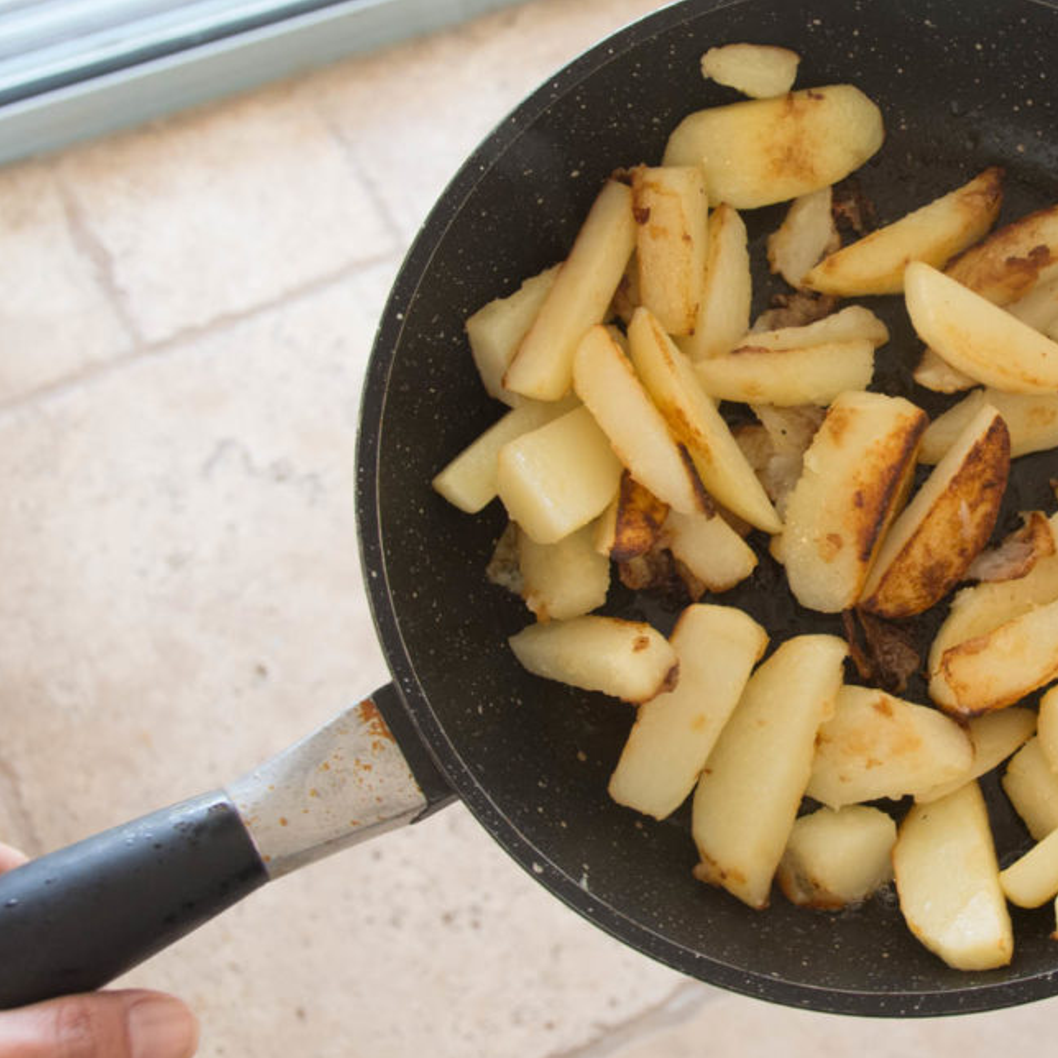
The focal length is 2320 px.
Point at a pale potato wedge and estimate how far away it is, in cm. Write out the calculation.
Pixel: (764, 766)
Edges: (722, 886), (812, 634)
Apparent size = sqrt((812 - 722)^2 + (886 - 634)^2) = 268 px
Physical size ≈ 7.3 cm
Depth = focal length * physical size / apparent size = 2320 * 7.3 / 268 = 63.2 cm
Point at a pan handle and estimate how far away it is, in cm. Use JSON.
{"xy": [163, 868], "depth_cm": 57.5}
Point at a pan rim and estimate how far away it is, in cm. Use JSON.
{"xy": [878, 996], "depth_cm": 59.6}
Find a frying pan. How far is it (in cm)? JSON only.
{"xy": [572, 740], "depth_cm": 66.6}
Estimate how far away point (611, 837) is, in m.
0.653
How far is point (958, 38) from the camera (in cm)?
68.2
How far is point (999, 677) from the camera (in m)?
0.634
